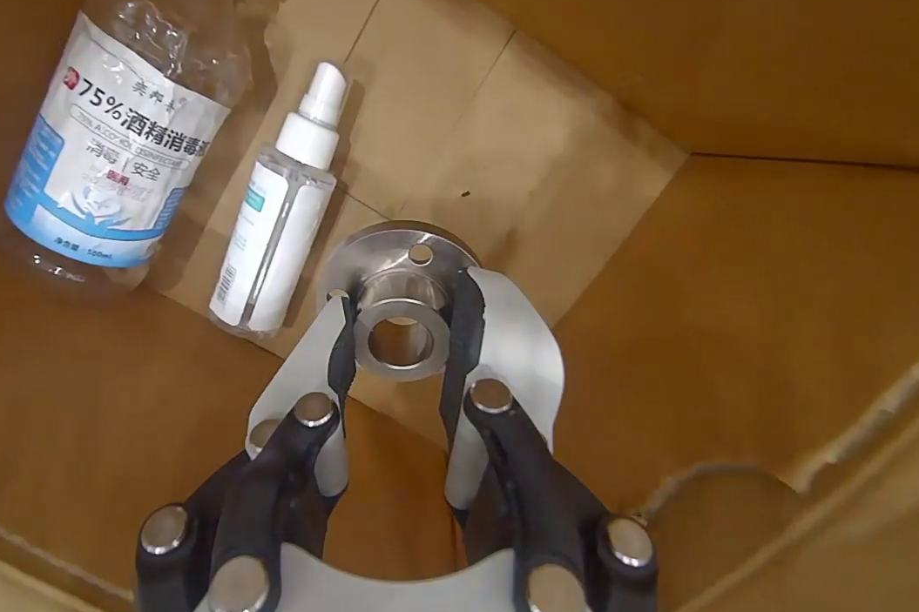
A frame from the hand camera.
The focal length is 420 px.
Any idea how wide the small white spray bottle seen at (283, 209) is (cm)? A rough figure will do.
4 cm
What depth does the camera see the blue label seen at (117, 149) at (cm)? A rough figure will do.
16 cm
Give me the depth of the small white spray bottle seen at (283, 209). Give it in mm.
197 mm
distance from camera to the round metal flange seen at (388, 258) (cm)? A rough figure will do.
13 cm
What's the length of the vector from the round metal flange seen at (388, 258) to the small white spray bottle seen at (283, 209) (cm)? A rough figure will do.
9 cm
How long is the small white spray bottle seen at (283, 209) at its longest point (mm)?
137 mm
